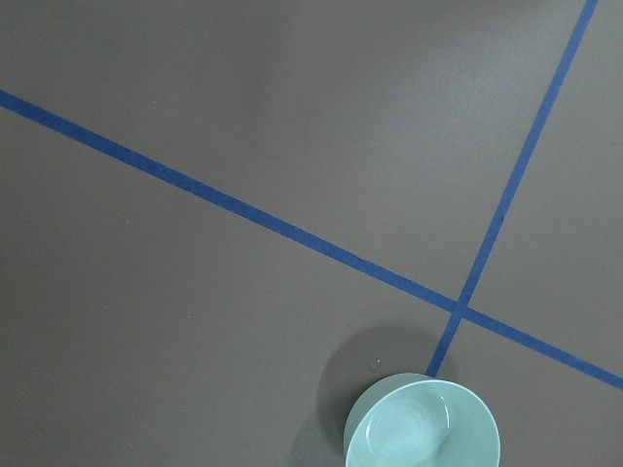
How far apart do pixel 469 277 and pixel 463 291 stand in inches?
0.48

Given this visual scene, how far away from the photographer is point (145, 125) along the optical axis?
0.317 metres

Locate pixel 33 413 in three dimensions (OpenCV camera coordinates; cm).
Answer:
(-19.6, 12.6, 31.7)

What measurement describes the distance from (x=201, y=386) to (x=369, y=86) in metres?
0.259

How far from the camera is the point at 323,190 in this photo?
1.127ft

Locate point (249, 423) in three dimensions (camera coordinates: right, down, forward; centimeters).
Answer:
(-4.7, 14.4, 34.6)

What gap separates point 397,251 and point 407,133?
0.092m

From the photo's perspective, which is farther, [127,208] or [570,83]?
[570,83]

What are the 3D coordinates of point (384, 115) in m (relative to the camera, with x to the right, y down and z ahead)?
(0.056, -0.093, 0.348)

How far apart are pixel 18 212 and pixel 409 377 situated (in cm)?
30.2

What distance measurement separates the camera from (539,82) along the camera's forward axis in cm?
36.9

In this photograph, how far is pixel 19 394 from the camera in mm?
315

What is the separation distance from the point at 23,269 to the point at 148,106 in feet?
0.465

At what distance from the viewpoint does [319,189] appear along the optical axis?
343 millimetres

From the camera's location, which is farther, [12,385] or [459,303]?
[459,303]

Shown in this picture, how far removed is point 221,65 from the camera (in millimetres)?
324

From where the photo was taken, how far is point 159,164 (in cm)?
32.1

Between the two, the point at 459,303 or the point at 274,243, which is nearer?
the point at 274,243

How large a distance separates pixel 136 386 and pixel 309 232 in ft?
0.556

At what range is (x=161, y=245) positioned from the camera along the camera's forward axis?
325 millimetres

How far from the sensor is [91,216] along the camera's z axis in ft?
1.034
